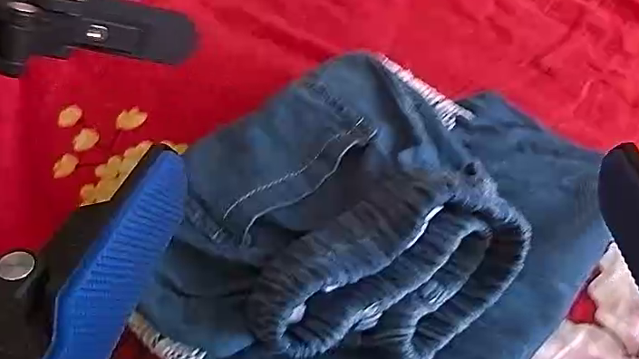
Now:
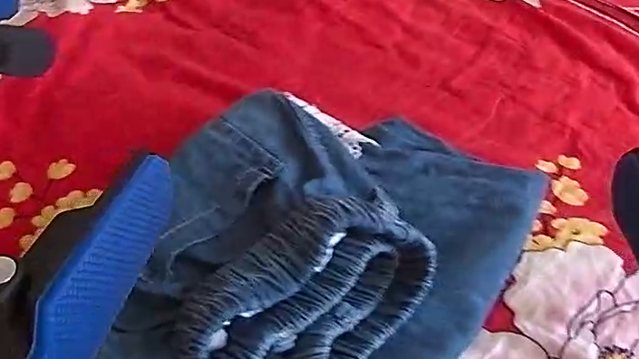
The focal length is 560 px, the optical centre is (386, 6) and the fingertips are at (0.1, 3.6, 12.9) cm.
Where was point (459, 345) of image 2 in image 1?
[541, 335]
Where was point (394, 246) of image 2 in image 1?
[490, 225]
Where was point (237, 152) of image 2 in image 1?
[328, 114]
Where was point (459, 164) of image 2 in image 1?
[554, 144]
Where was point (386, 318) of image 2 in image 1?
[472, 301]
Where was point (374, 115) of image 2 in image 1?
[465, 87]
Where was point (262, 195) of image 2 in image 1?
[352, 161]
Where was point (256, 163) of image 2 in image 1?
[346, 127]
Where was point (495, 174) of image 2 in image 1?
[588, 158]
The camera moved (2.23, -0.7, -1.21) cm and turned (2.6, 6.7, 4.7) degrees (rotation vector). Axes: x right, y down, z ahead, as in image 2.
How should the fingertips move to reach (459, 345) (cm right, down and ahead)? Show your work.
Same point in image 1: (541, 335)
Lens distortion: too large to triangulate
Estimated depth ≈ 21.5 cm
Right of the camera ≈ 3.3 cm
Down from the camera ≈ 15.1 cm
From the fingertips = (right, down, depth) − fingertips = (3.3, 15.1, 21.5) − (0.1, 3.6, 12.9) = (3.2, 11.5, 8.6) cm
If I closed now, would that point be between the fingertips? no
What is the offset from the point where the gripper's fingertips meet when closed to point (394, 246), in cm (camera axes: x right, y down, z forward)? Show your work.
Same point in image 1: (490, 225)
Lens distortion: too large to triangulate
Estimated depth ≈ 23.4 cm
Right of the camera ≈ 0.4 cm
Down from the camera ≈ 10.7 cm
From the fingertips = (right, down, depth) − fingertips = (0.4, 10.7, 23.4) − (0.1, 3.6, 12.9) = (0.3, 7.1, 10.5) cm
If I closed now, would that point be between the fingertips? no
